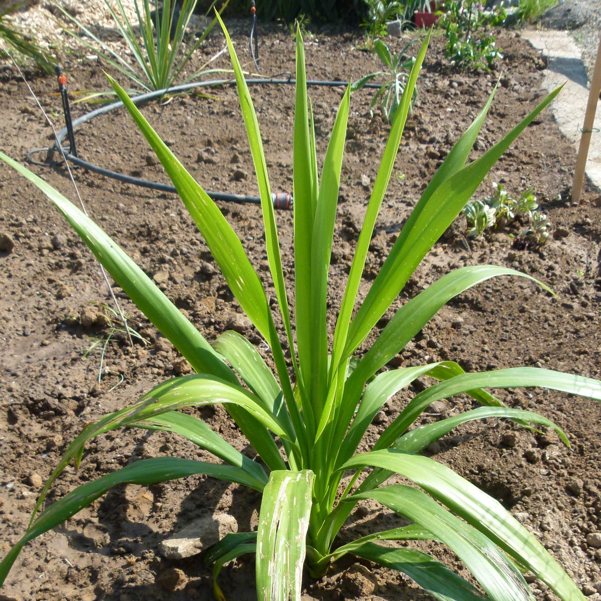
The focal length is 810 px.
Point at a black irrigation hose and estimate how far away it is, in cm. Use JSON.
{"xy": [146, 184], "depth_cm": 208.0}
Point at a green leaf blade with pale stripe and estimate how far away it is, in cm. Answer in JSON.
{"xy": [373, 216], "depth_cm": 102.0}
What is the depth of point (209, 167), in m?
2.259
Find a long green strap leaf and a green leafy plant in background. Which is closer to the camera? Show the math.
Long green strap leaf: at (268, 240), depth ≈ 107.5 cm
Green leafy plant in background: at (506, 214), depth ≈ 198.7 cm
Compare the depths: 107.5 < 198.7
Closer: long green strap leaf
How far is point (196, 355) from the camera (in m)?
1.107
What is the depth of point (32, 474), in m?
1.295
